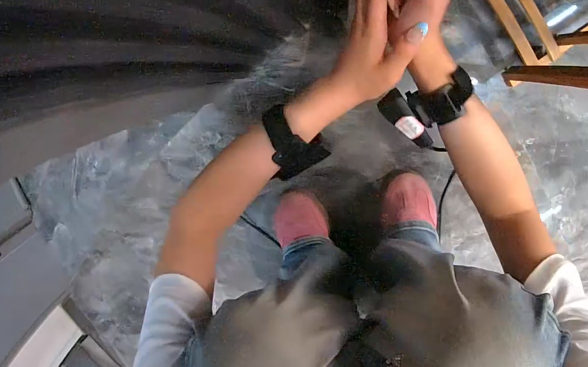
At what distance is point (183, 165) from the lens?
0.597m

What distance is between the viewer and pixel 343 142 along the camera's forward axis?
20.06 inches

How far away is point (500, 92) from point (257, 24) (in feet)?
1.443

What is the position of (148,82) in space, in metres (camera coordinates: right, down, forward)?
(-0.302, -0.188, 0.548)

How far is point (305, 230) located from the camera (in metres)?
0.525

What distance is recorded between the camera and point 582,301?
167 millimetres

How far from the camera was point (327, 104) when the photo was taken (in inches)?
11.63

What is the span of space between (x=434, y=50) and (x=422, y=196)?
0.295 metres

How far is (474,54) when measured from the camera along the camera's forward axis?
1.377 ft

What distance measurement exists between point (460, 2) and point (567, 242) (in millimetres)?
584

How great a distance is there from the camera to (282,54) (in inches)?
19.16

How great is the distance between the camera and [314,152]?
1.159 feet

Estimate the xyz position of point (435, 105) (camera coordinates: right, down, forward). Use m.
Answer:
(0.136, -0.076, 0.272)

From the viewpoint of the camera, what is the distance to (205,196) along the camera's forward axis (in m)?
0.293

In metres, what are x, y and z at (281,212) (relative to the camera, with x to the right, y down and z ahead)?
(-0.023, 0.051, 0.549)
